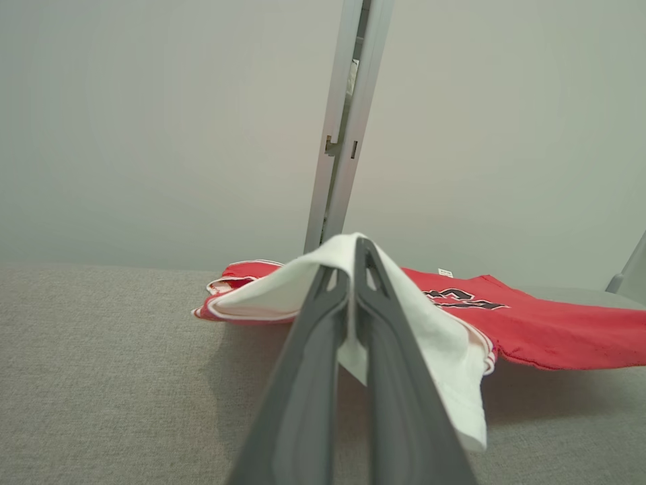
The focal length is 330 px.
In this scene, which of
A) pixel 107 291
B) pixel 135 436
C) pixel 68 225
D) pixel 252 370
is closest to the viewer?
pixel 135 436

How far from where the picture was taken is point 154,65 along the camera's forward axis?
0.507 meters

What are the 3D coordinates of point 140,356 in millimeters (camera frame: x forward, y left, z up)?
(260, 141, -88)

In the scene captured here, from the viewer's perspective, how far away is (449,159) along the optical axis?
0.681 meters

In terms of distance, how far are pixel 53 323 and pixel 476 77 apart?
737mm

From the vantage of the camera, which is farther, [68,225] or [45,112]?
[68,225]

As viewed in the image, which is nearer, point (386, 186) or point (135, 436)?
point (135, 436)

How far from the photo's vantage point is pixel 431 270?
0.806 m

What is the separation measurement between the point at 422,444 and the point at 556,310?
0.326 m

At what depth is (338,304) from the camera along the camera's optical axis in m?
0.081

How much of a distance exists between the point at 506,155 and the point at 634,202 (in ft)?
1.606

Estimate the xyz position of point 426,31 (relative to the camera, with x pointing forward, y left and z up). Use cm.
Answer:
(56.0, -18.7, 37.8)

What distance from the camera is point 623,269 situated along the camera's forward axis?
0.968m

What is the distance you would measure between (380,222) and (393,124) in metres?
0.208

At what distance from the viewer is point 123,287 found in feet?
1.121

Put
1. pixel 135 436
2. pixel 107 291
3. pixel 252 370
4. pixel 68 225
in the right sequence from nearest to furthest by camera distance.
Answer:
pixel 135 436, pixel 252 370, pixel 107 291, pixel 68 225

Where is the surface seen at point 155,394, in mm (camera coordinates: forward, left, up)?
(234, 116, -106)

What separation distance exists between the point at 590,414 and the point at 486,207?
560 millimetres

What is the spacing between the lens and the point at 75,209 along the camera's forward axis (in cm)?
58.0

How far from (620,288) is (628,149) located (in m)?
0.479

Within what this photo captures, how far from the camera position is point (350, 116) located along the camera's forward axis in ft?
1.989

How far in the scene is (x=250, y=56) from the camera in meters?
0.528
